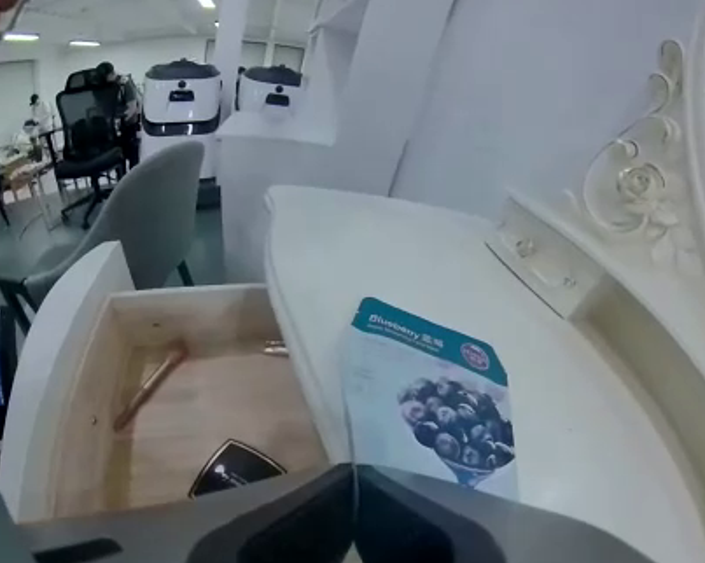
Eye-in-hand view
* **Euclidean distance the packet near (436, 401) to the rose-gold stick near (154, 387):** 28.3 cm
* **more distant: the packet near (436, 401) or the rose-gold stick near (154, 387):** the rose-gold stick
* **pixel (296, 194) to pixel (523, 242) straight line:** 30.4 cm
* **camera range to pixel (532, 177):** 45.0 cm
* **pixel (375, 222) to pixel (139, 151) dist:** 215.4 cm
* **depth to pixel (375, 222):** 33.9 cm
